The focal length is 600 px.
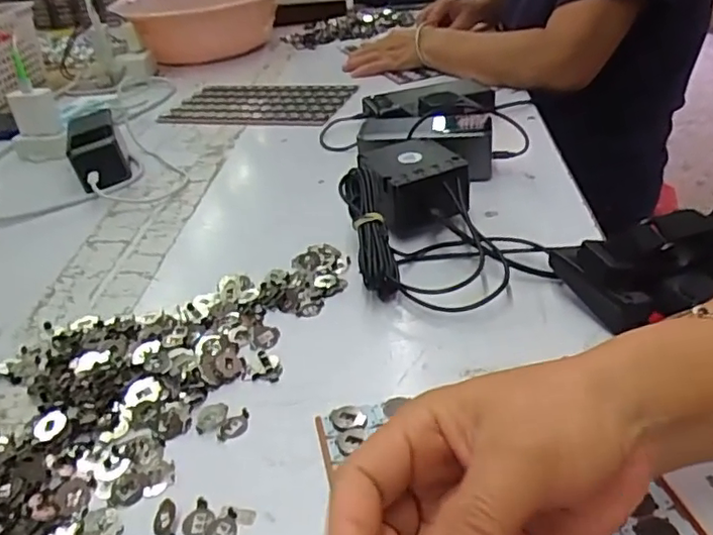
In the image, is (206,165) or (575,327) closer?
(575,327)

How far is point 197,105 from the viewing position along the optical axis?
0.906 m

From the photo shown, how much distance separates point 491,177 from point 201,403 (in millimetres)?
353

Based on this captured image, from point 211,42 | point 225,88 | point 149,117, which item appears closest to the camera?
point 149,117

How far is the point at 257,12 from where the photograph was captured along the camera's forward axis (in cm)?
115.7

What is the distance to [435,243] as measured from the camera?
501 millimetres

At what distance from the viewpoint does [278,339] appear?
41.2 centimetres

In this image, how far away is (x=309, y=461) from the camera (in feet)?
1.073

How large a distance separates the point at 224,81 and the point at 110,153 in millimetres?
388

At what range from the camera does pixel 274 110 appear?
83.6cm

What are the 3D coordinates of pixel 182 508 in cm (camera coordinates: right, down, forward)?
(-8.9, 12.4, 30.8)

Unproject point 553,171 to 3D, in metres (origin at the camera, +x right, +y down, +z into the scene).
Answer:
(0.192, -0.094, 0.584)

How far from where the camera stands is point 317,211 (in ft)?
2.212

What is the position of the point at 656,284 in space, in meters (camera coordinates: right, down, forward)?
(0.188, 0.010, 0.375)

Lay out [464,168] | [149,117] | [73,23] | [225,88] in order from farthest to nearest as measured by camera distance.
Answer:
[73,23] > [225,88] > [149,117] > [464,168]

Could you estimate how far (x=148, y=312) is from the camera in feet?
1.479

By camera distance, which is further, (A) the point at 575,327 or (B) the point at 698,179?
(B) the point at 698,179

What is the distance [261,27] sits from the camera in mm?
1209

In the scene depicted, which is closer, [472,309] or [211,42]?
[472,309]

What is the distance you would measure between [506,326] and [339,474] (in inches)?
8.68

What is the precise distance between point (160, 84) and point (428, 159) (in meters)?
0.655

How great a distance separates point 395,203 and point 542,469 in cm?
30.9

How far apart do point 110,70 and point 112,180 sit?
1.515ft
